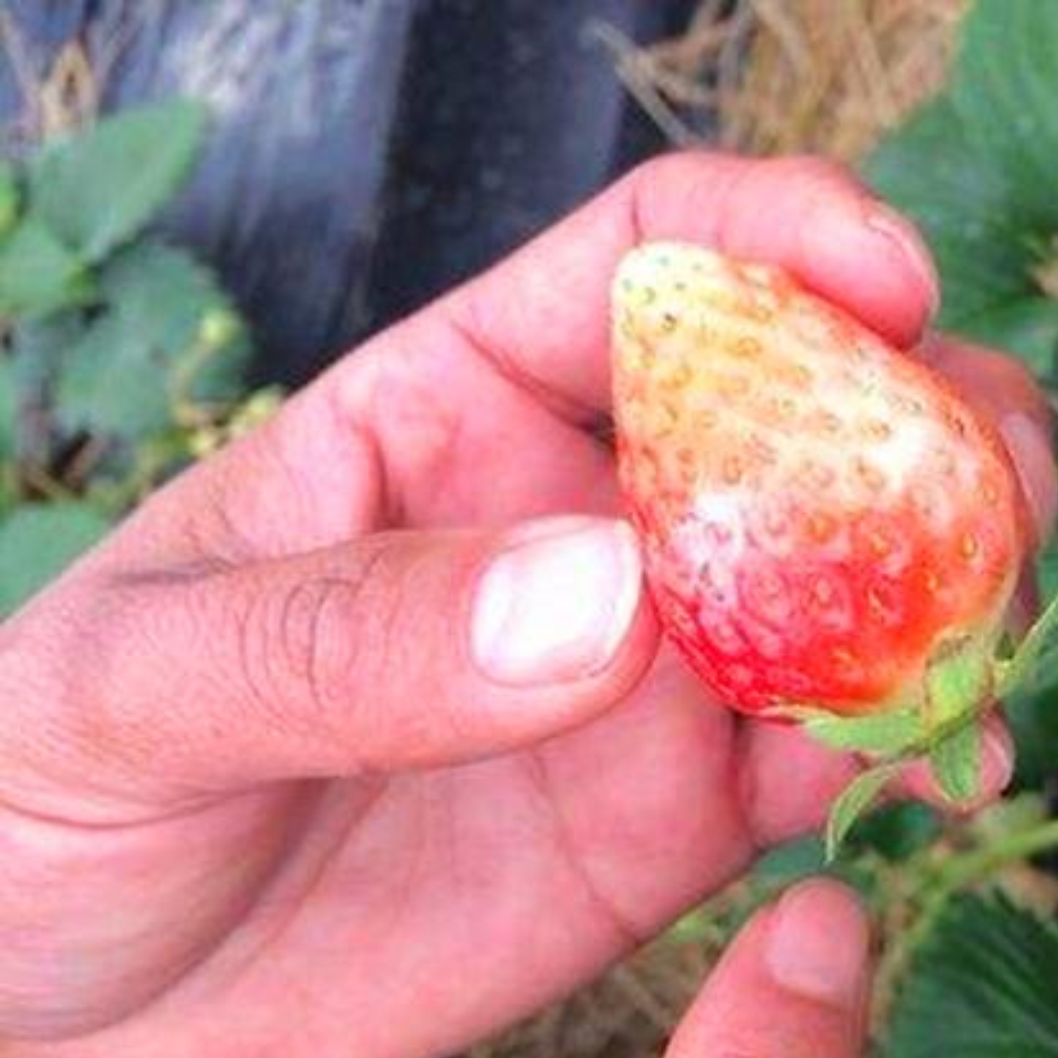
Width-wise, the strawberry at pixel [803, 490] comes in at 3.5 centimetres.
In real life, the strawberry at pixel [803, 490] is about 5.3 centimetres long.
The real-world distance between the strawberry at pixel [803, 490] and the green calyx at pixel [946, 710] is approximately 2.5 centimetres.
